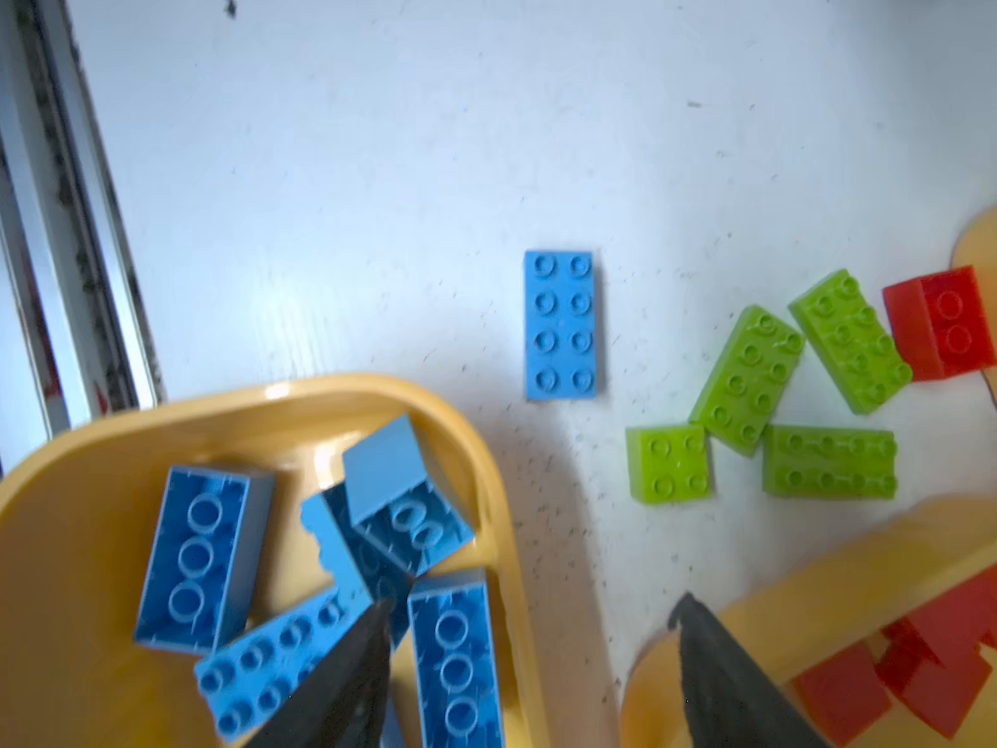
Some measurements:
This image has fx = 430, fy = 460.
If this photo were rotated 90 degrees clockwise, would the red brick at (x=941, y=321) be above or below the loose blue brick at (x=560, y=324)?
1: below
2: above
1
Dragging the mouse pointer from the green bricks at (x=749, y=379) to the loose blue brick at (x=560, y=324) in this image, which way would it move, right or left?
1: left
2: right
1
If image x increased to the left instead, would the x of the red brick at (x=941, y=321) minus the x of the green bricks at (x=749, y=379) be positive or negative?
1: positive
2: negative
2
